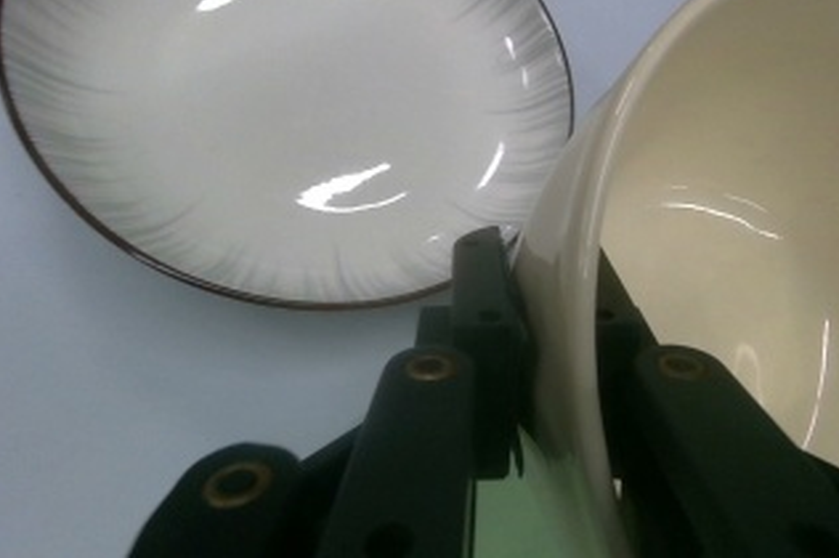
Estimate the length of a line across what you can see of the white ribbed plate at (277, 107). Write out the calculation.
Real span ≈ 16.8 cm
Opposite edges: (11, 112), (572, 112)
Span in pixels = 572 - 11 = 561 px
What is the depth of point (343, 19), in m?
0.221
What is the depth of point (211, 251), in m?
0.166
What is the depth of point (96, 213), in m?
0.147
